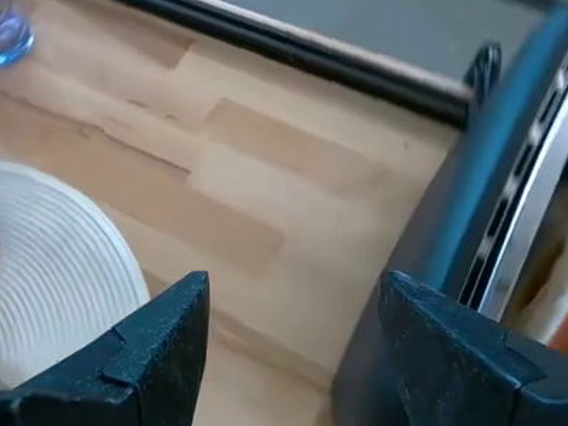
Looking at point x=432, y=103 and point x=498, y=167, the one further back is point x=432, y=103.
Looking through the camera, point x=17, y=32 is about 414 millimetres away.
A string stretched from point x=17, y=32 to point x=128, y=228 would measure 223 millimetres.
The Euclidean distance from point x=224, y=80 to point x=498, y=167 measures 283 millimetres.
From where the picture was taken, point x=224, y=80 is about 408 millimetres away.
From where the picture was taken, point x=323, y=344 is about 325 millimetres away.
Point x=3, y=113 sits 410 millimetres from the camera.
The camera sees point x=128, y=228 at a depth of 364 millimetres.
